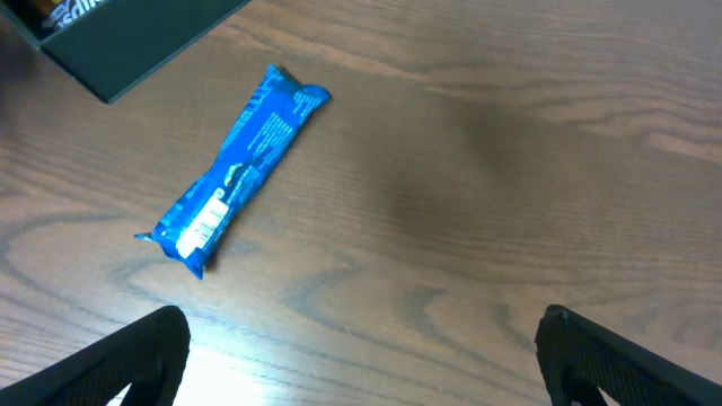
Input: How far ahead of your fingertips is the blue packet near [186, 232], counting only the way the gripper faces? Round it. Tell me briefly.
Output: About 16 centimetres along the axis.
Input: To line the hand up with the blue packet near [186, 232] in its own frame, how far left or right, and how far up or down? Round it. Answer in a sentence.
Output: Move 13 centimetres to the left and 6 centimetres down.
